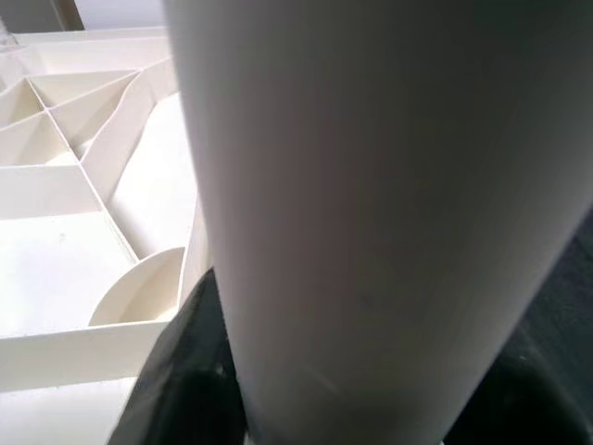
Can you tell how far point x=480, y=65 is from the camera?
38 millimeters.
Is point x=433, y=77 less than 20 millimeters from the camera? Return a boolean.
False
Distance of point x=256, y=96 from camera < 70 millimeters? Return a boolean.
True
